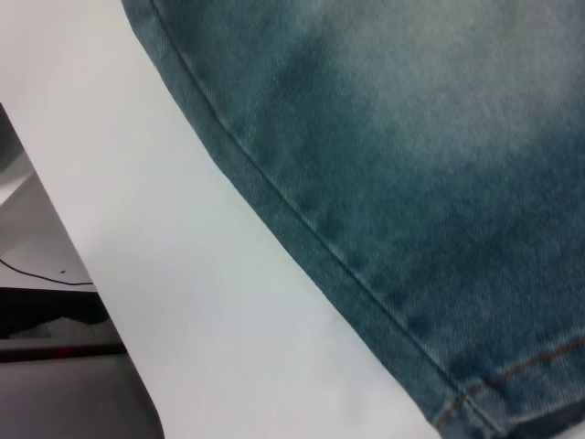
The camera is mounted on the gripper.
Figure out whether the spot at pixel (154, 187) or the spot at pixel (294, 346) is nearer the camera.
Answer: spot at pixel (294, 346)
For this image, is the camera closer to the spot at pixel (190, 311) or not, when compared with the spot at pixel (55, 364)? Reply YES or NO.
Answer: YES.
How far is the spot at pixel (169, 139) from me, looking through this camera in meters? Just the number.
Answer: 0.315
